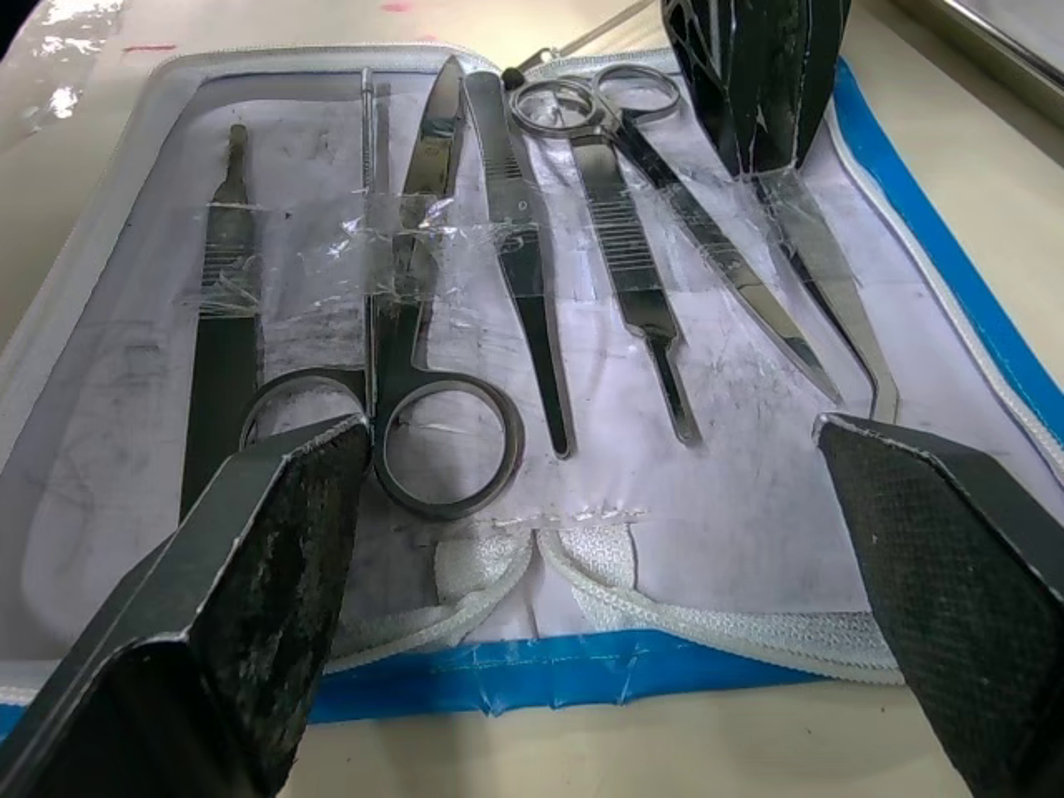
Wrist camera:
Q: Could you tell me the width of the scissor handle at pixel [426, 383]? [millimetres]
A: about 23 mm
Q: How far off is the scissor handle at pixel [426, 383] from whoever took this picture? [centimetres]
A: about 10.8 cm
